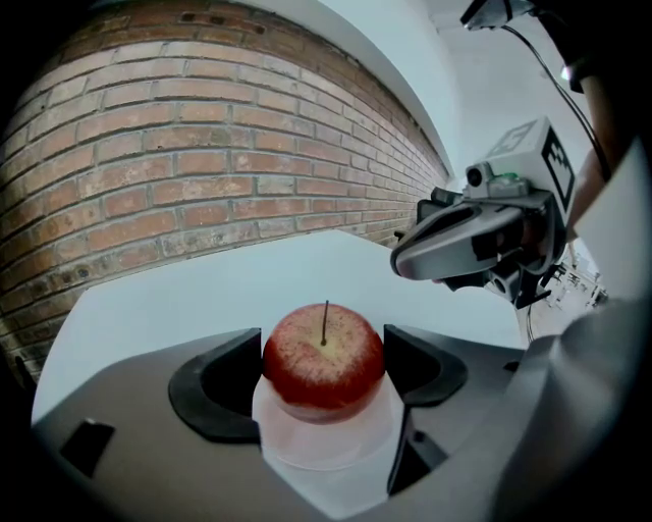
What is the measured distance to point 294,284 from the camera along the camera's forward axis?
267 millimetres

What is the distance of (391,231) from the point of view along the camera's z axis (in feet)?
3.27

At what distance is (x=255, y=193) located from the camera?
0.35 m

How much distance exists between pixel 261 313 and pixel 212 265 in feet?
0.61

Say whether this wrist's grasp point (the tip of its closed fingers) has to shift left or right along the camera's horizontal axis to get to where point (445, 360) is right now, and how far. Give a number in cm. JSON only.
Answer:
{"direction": "right", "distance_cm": 4.6}

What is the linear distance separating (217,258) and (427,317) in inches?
17.14

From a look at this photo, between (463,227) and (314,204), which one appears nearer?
(463,227)

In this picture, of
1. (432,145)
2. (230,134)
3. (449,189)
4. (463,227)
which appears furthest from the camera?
(449,189)

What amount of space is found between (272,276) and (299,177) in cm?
30.5

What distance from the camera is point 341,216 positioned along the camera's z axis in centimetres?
60.2

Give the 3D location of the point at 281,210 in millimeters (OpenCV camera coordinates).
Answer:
(-129, -138, 421)

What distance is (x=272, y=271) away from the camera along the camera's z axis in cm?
29.6

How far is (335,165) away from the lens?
48.8cm

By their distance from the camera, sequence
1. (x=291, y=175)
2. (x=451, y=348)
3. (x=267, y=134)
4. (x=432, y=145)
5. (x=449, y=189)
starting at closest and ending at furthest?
(x=451, y=348) < (x=267, y=134) < (x=291, y=175) < (x=432, y=145) < (x=449, y=189)

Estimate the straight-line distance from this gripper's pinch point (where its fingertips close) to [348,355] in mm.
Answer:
31

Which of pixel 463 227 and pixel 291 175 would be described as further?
pixel 291 175

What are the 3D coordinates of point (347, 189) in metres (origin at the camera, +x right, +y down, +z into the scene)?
(0.083, -0.273, 0.570)

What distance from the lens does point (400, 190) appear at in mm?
900

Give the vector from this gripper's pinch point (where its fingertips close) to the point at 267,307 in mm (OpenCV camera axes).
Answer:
(-95, 18, 102)

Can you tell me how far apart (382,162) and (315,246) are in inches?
23.03

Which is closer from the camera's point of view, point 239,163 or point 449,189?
point 239,163

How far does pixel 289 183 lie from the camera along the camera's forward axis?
0.41 metres

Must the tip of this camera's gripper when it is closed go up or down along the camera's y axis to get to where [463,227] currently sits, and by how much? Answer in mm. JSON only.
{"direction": "up", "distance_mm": 74}

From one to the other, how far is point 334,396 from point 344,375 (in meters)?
0.01

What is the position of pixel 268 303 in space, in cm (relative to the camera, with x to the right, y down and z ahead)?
(-8.8, 6.8, 21.9)

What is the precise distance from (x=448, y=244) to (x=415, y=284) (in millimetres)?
235

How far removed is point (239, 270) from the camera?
284 mm
